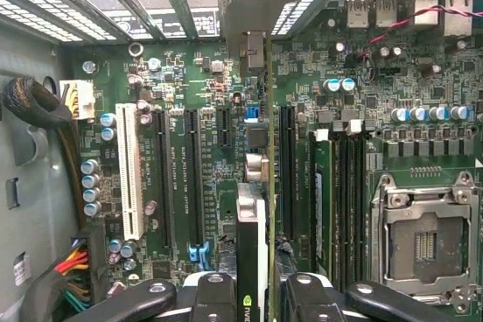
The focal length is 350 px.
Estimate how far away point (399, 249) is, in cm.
23.5
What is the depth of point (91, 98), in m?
0.214
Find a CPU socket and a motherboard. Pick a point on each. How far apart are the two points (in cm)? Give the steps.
CPU socket: at (424, 228), depth ~ 23.5 cm
Motherboard: at (380, 136), depth ~ 23.0 cm
Gap across the image ~ 7.1 cm
Depth gap = 23.5 - 23.0 = 0.5 cm
Straight-line distance = sqrt(gap across the image**2 + depth gap**2) = sqrt(7.1**2 + 0.5**2) = 7.1 cm
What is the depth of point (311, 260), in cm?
23.5
